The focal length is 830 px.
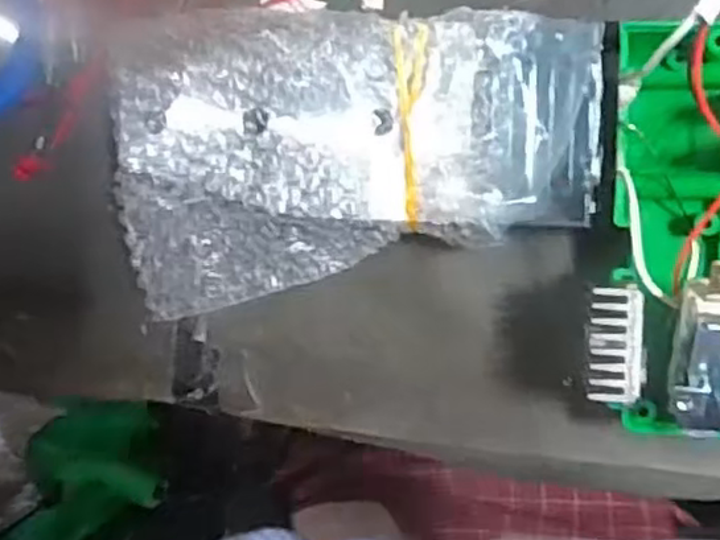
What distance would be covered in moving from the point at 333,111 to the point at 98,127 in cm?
8.7

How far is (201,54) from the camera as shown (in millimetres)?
262

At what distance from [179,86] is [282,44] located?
0.038m

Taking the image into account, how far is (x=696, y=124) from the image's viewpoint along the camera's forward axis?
24.9 centimetres

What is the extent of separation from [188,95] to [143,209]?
0.134ft

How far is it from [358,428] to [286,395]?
0.027m

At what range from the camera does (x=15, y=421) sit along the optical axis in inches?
35.58

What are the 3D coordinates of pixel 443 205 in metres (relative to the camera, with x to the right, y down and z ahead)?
(0.025, -0.020, 0.244)

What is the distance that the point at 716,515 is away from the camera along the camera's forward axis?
374mm

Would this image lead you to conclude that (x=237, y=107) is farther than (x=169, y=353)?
No

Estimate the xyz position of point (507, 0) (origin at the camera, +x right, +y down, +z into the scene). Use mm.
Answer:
(48, -87, 260)

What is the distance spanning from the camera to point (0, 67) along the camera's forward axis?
0.960 feet

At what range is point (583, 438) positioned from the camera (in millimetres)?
266

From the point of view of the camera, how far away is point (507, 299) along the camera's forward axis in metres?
0.267

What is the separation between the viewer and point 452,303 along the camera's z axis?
26.9 centimetres

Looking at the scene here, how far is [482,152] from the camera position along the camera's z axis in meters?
0.239

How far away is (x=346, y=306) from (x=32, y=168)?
0.121 meters

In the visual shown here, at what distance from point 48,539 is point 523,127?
2.638 ft

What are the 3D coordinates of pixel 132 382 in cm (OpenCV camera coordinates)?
(-7.7, 3.8, 29.0)
